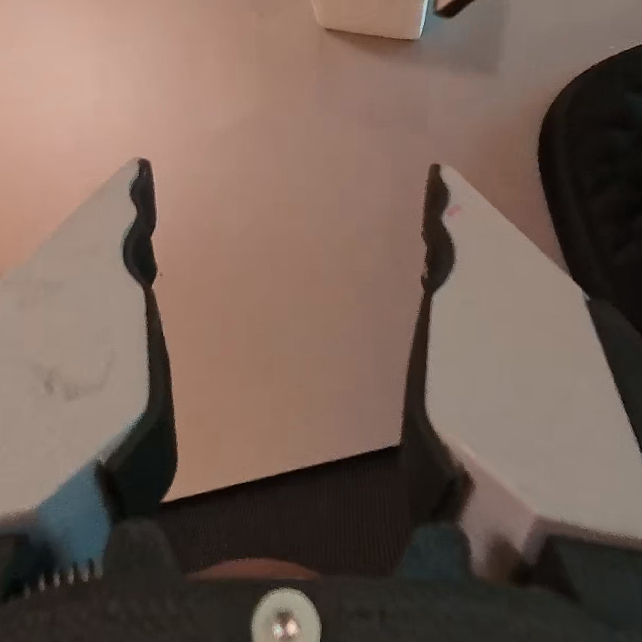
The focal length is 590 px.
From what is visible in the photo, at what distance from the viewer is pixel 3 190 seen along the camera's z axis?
28.4 cm

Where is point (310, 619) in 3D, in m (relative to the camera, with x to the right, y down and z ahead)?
(-0.001, 0.025, 0.057)

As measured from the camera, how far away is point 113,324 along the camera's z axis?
0.281ft

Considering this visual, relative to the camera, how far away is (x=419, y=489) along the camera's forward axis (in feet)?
0.266

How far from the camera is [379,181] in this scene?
0.263m

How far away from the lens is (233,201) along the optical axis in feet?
0.889

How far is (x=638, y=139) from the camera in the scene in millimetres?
232

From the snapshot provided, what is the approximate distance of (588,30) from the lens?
0.249m

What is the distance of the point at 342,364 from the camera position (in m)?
0.268

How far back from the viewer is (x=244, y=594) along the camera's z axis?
57 mm
